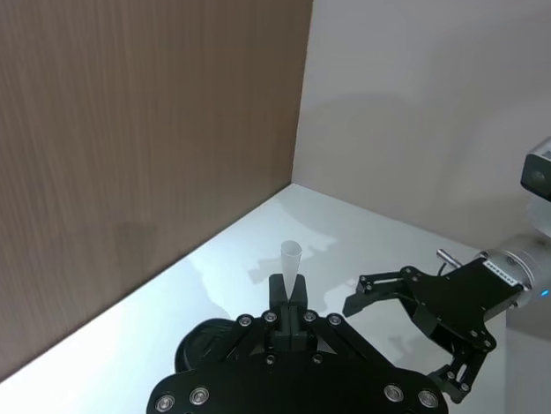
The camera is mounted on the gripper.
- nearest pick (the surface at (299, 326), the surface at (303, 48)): surface at (299, 326)
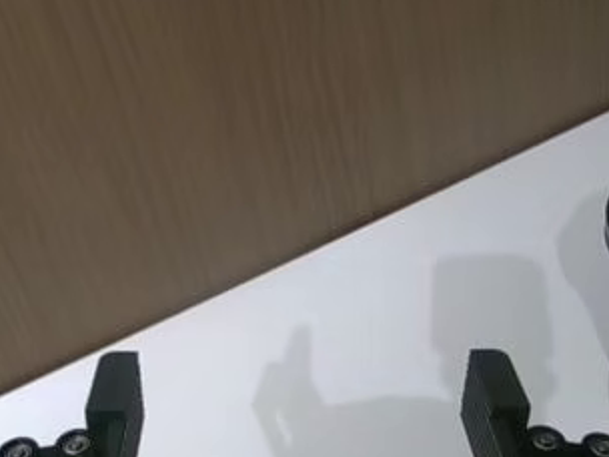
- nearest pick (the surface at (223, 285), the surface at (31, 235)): surface at (31, 235)
